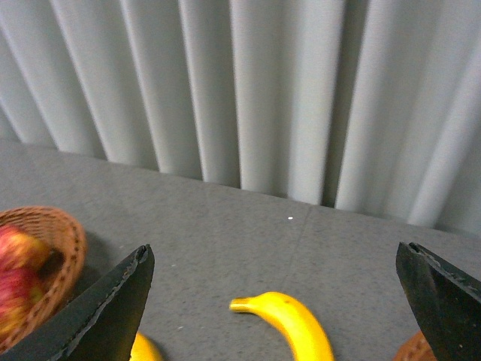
**Question:** what's the in-plane offset to the banana near (279, 308) from the tool tip's line
[A] 3 cm to the right and 21 cm up [B] 3 cm to the left and 21 cm up [C] 3 cm to the right and 21 cm down [D] 3 cm to the left and 21 cm down
**Answer:** [C]

**Question:** Report the distance the banana near (279, 308) lies ahead of the fingertips along the gripper's heading.
[A] 4 cm [B] 7 cm [C] 14 cm [D] 2 cm
**Answer:** [C]

**Question:** Does the TCP fall short of the shallow woven wicker basket near (47, 223) after 10 cm along its heading?
[A] No [B] Yes
**Answer:** [B]

**Question:** What is the depth gap between the gripper fingertips and the red apple near (22, 250), along the approach direction only?
[A] 19 cm [B] 9 cm [C] 28 cm [D] 14 cm
**Answer:** [A]

**Question:** How far left or right should I steer the arm to line up with the red apple near (22, 250)?
[A] 27 cm to the right [B] 27 cm to the left
**Answer:** [B]

**Question:** Exercise: find the lateral displacement from the fingertips to the shallow woven wicker basket near (47, 223).
[A] 29 cm to the left [B] 29 cm to the right
**Answer:** [A]

